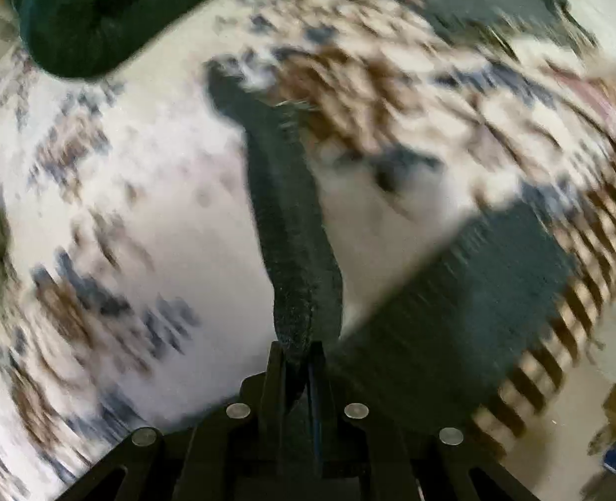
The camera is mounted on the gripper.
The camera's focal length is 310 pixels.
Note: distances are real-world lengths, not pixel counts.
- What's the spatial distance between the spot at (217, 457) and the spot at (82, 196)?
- About 22.5 centimetres.
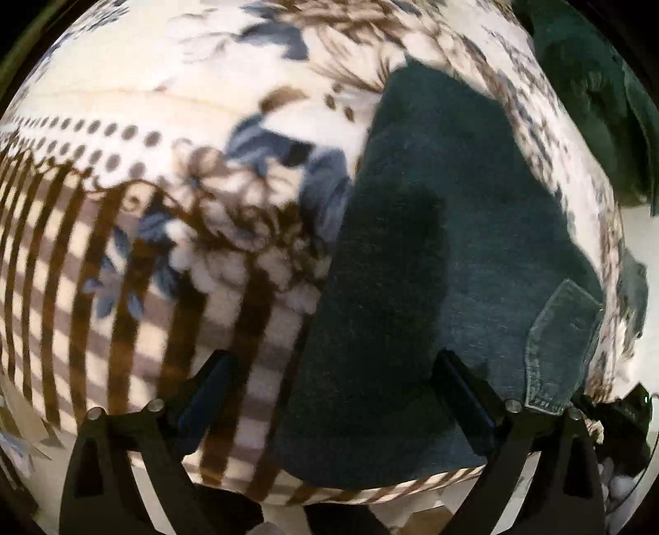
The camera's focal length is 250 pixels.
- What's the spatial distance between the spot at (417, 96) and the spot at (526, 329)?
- About 18.2 centimetres.
